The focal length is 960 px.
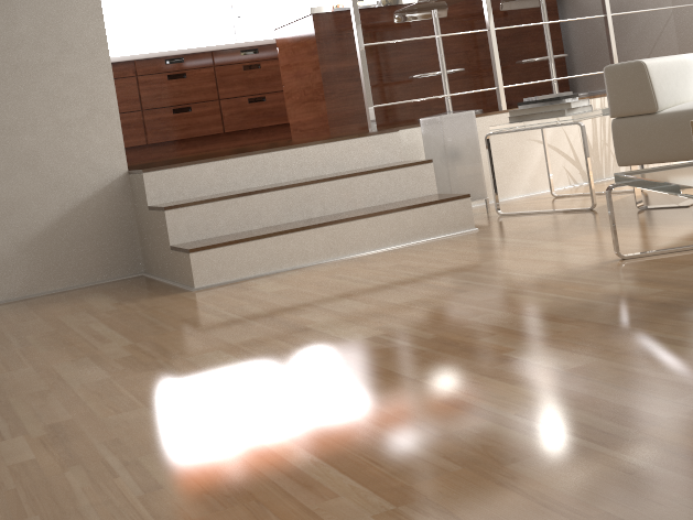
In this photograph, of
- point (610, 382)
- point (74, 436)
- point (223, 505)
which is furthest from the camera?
point (74, 436)

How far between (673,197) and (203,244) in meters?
1.96

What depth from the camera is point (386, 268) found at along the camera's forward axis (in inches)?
132

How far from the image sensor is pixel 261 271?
11.8 ft

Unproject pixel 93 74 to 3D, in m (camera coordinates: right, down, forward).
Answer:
(-1.08, -0.79, 3.99)

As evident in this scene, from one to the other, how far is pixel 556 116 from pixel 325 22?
2151 mm

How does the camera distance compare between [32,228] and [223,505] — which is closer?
[223,505]

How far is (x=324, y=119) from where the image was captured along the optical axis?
5.93 metres

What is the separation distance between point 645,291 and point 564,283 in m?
0.27

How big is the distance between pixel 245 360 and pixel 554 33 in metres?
4.93

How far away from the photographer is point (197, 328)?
2.77 meters

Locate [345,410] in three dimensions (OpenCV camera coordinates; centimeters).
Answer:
(0, 27, 180)

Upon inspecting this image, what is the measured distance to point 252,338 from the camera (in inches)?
99.5

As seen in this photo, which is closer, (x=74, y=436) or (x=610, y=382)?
(x=610, y=382)

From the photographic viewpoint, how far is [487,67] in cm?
636

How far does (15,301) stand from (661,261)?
2.50 m

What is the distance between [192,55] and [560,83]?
2.72 meters

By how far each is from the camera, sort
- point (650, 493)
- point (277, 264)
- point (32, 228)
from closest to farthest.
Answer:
point (650, 493)
point (277, 264)
point (32, 228)

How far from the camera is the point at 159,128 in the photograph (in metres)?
7.12

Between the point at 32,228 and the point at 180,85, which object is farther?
the point at 180,85

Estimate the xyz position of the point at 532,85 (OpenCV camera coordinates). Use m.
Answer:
(1.26, -1.18, 6.52)

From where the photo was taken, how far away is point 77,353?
105 inches

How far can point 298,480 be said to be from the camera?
1.49 metres
